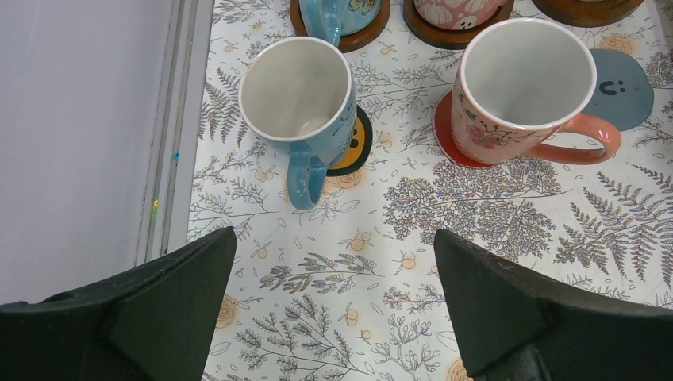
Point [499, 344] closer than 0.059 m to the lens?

No

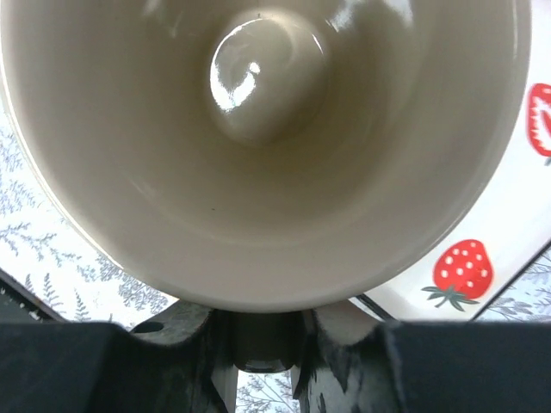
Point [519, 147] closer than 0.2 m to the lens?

No

